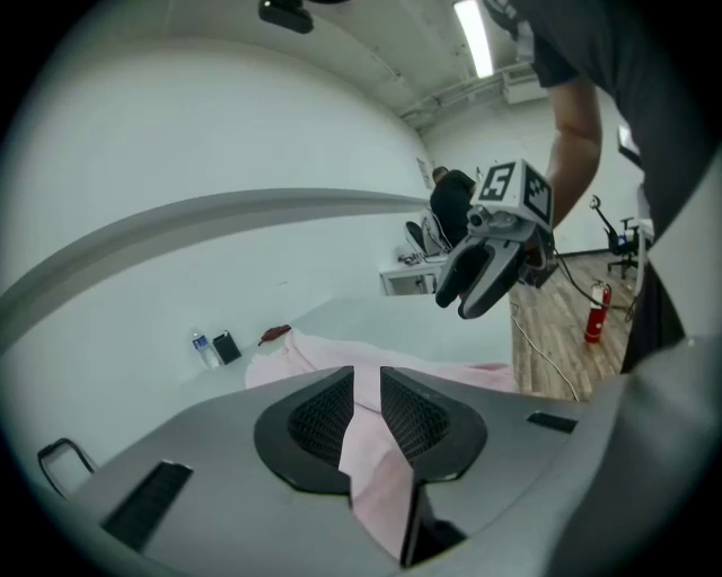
How far into the scene is the surface at (425, 140), counting from the camera?
A. 2624 mm
B. 3872 mm
C. 8434 mm
D. 5715 mm
=> A. 2624 mm
How far into the scene is the surface at (218, 273), counting from the camera?
A. 1108 mm
B. 1903 mm
C. 376 mm
D. 645 mm
=> D. 645 mm
How far into the scene is the surface at (367, 316), counting from the camera?
A. 350 mm
B. 1289 mm
C. 182 mm
D. 671 mm
=> D. 671 mm
How far into the scene is the surface at (245, 362), counting from the camera?
A. 577 mm
B. 940 mm
=> A. 577 mm
How far into the scene is the surface at (230, 336), counting from the camera?
A. 615 mm
B. 397 mm
C. 257 mm
=> A. 615 mm
How far into the scene is the surface at (355, 294), counting from the camera?
A. 670 mm
B. 1278 mm
=> B. 1278 mm
What's the range from the camera to the surface at (500, 328)?
A. 160 mm
B. 1535 mm
C. 340 mm
D. 722 mm
=> C. 340 mm
how far is the surface at (230, 336) from the surface at (367, 316) in real life
A. 607 mm
B. 1273 mm
=> A. 607 mm
